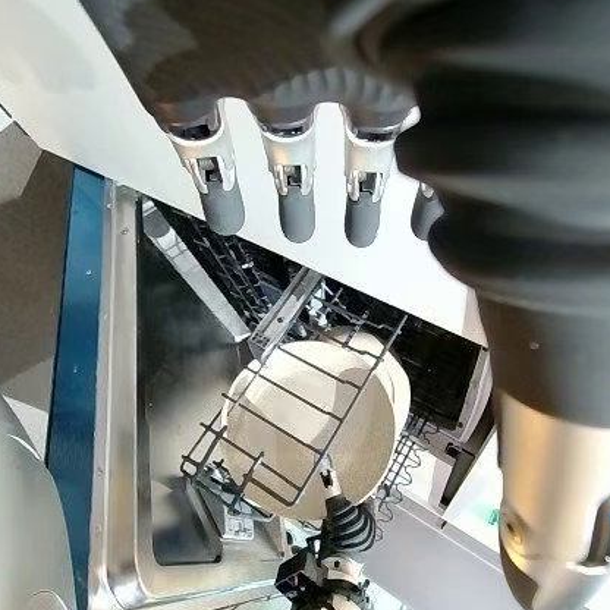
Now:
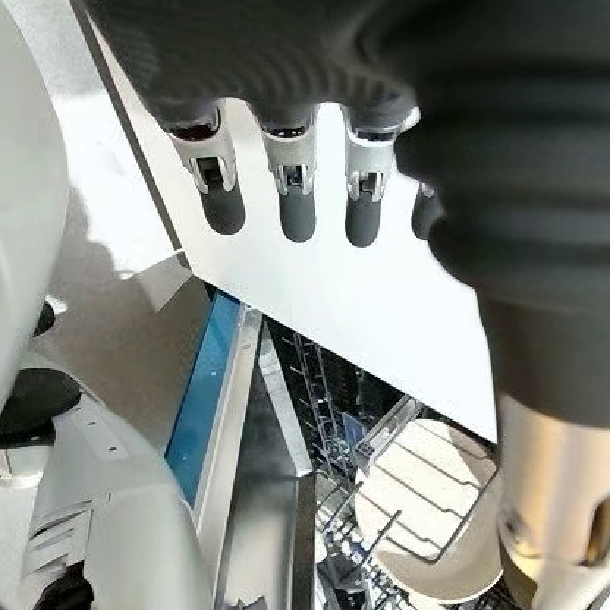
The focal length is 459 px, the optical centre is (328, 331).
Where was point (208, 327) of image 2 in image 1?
[72, 217]
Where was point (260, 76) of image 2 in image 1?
on the gripper
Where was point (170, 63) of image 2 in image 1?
on the gripper
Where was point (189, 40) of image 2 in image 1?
on the gripper
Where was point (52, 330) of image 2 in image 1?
out of view
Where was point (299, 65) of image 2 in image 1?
on the gripper
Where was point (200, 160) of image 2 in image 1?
on the gripper
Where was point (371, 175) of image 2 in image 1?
on the gripper
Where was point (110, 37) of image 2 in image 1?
on the gripper
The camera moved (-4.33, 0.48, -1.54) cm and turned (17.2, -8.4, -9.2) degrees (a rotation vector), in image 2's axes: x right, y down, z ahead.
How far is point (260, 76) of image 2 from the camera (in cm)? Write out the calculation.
Same point in image 1: it moves with the camera, so can't triangulate
Depth by eye ≈ 8.3 cm
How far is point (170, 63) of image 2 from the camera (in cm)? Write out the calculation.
Same point in image 1: it moves with the camera, so can't triangulate
Depth by eye ≈ 8.4 cm
